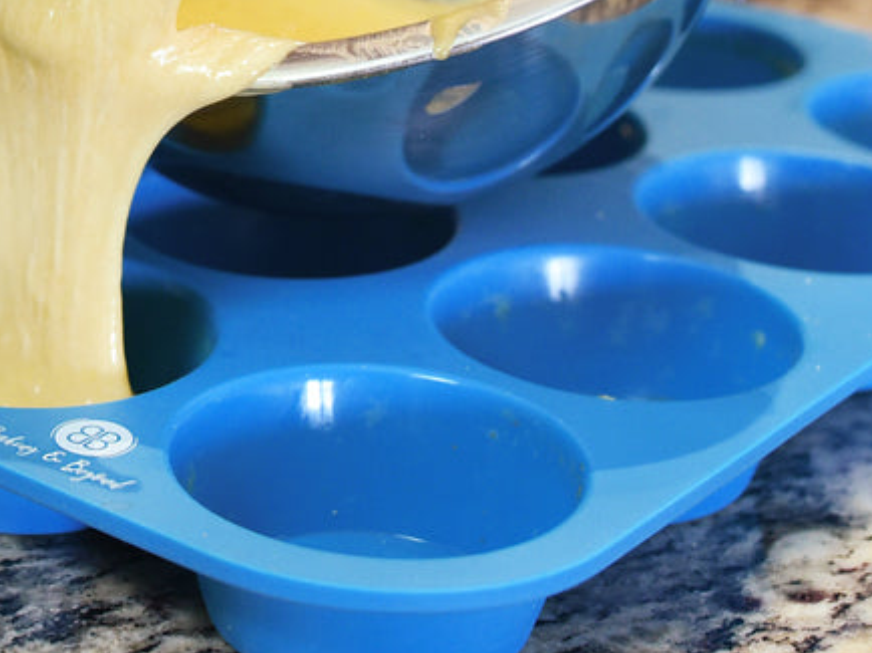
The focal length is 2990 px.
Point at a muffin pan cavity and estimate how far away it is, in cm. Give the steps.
Pixel: (617, 322)
Endpoints: (432, 302), (802, 342)
Span in pixels = √((802 - 432)² + (342 - 302)²) = 372 px
Actual span ≈ 7.1 cm
Depth = focal length · actual span / span in pixels = 2990 · 7.1 / 372 = 57.1 cm
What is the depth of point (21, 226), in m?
0.521
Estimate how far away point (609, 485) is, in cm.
48.0
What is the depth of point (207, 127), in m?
0.534
